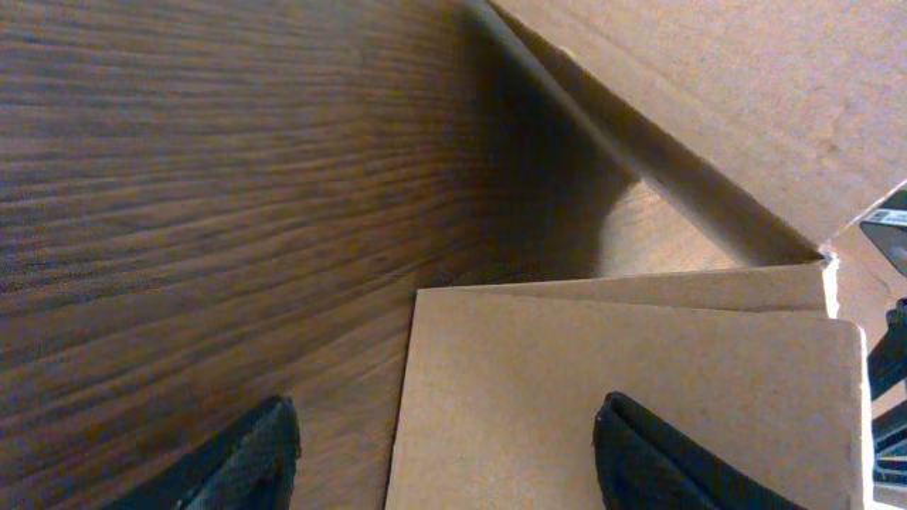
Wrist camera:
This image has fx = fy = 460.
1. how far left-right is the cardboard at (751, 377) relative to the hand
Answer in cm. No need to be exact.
6 cm right
